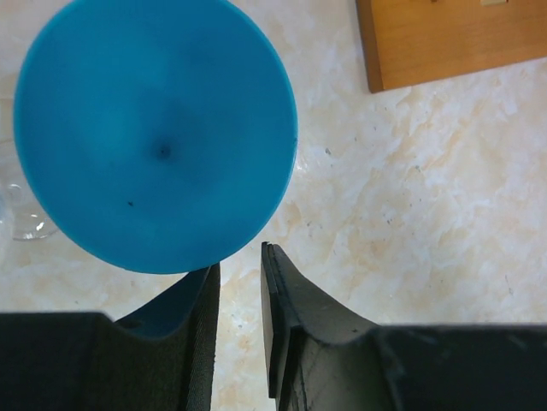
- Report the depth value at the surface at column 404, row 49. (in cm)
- 28 centimetres.
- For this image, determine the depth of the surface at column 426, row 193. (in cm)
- 33 centimetres.
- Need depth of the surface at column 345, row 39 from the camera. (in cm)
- 29 centimetres.
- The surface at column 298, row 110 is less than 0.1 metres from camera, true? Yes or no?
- No.
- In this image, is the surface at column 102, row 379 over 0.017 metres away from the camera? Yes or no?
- Yes.
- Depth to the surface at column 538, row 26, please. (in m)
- 0.31 metres.
